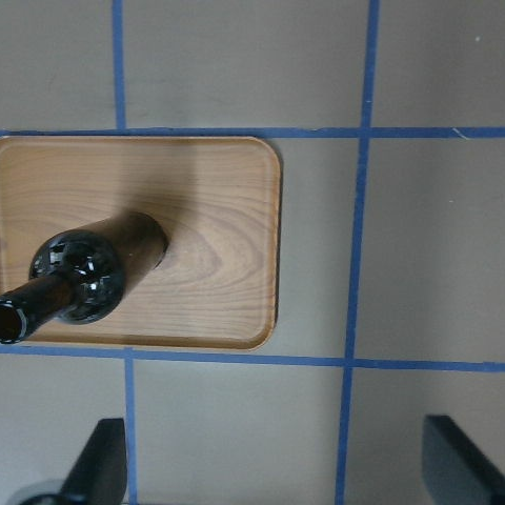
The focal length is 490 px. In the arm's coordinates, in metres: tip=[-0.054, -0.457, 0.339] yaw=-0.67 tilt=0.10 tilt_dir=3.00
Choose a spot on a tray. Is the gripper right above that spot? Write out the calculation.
Tray: at (220, 201)
Where the gripper would land: (276, 254)
Gap right in the picture ≈ -0.057 m
Gap up in the picture ≈ 0.056 m
Picture right, in the arm's axes = (cos(yaw), sin(yaw)) = (cos(-0.67), sin(-0.67)) = (0.784, -0.621)
Picture up, in the arm's axes = (-sin(yaw), cos(yaw)) = (0.621, 0.784)
Move = gap right × picture right + gap up × picture up = -0.057 × (0.784, -0.621) + 0.056 × (0.621, 0.784) = (-0.010, 0.079) m
New position = tip + move = (-0.054, -0.457) + (-0.010, 0.079) = (-0.064, -0.378) m
Length of the move = √((-0.010)² + 0.079²) = 0.080 m
Lined up (within 0.02 m)? 0.080 ≥ 0.02, so no
